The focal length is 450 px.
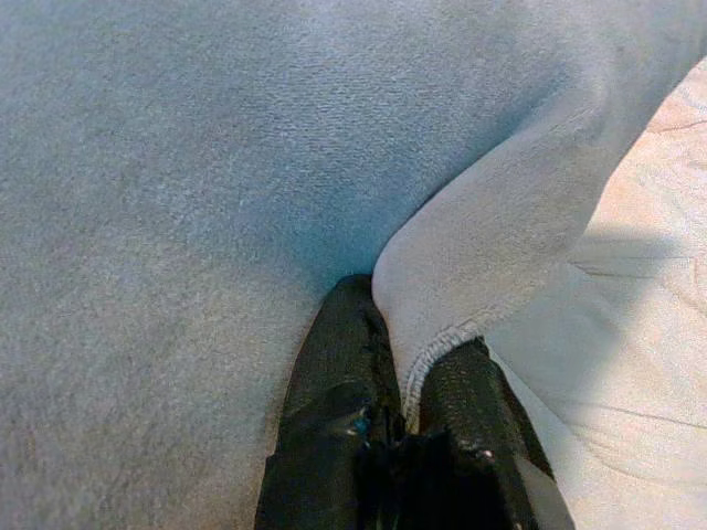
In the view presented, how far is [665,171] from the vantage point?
0.367 m

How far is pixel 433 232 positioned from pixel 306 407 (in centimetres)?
4.1

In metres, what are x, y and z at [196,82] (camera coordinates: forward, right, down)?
(0.079, -0.028, -0.032)

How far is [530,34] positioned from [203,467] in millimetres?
111

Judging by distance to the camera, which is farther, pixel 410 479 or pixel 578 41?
pixel 578 41

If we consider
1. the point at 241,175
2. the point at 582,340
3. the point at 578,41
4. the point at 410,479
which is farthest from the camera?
the point at 582,340

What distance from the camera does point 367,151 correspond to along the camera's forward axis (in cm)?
9.0

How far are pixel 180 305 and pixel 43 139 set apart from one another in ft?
0.114

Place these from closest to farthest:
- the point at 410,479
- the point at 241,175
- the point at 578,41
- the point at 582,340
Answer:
the point at 410,479
the point at 241,175
the point at 578,41
the point at 582,340

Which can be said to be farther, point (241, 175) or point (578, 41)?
point (578, 41)

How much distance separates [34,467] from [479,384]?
0.063 metres

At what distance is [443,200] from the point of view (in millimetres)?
91

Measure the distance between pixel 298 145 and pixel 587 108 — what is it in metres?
0.068

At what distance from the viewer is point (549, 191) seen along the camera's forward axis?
0.089 m

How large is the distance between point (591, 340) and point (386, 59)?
249mm

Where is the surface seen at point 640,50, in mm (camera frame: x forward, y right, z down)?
(126, 82, -60)

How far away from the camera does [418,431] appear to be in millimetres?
64

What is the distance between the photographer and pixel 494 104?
0.099 metres

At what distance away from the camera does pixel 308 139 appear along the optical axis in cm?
8.6

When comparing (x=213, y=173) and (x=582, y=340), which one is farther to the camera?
(x=582, y=340)

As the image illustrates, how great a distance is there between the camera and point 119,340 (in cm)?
6.9

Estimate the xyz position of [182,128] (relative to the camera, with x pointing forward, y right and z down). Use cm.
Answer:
(7.8, -3.0, -2.3)

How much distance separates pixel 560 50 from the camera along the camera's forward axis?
0.343 feet
